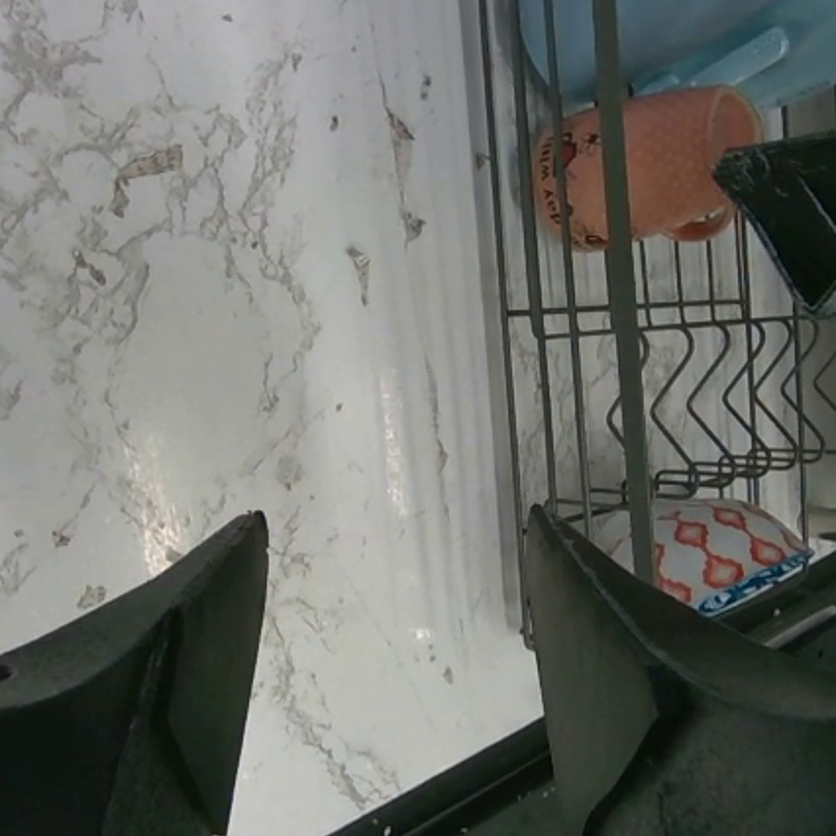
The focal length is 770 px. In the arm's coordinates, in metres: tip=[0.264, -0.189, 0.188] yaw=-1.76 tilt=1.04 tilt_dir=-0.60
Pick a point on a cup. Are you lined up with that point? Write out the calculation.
Cup: at (678, 134)
Spot straight below the gripper: (138, 493)
Error right in the image ~ 0.191 m
Error up in the image ~ 0.150 m
Image right, in the arm's axes = (cos(yaw), sin(yaw)) = (cos(-1.76), sin(-1.76)) = (-0.188, -0.982)
Image up, in the arm's axes = (-sin(yaw), cos(yaw)) = (0.982, -0.188)
Move = error right * image right + error up * image up = 0.191 * (-0.188, -0.982) + 0.150 * (0.982, -0.188) = (0.111, -0.216) m
Target = tip + move = (0.264, -0.189) + (0.111, -0.216) = (0.375, -0.405) m
Distance to move = sqrt(0.111**2 + (-0.216)**2) = 0.243 m
Lined up (within 0.02 m)? 0.243 >= 0.02, so no
